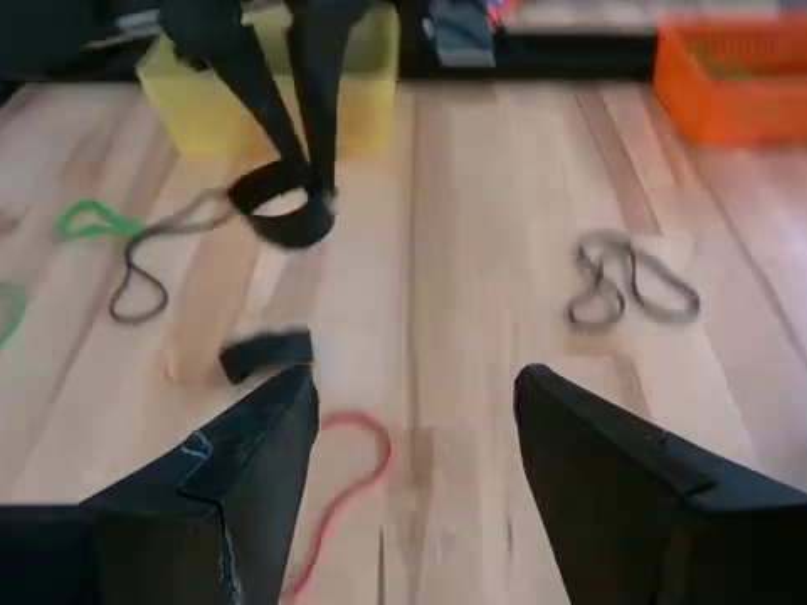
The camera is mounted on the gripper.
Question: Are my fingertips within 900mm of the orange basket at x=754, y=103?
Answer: Yes

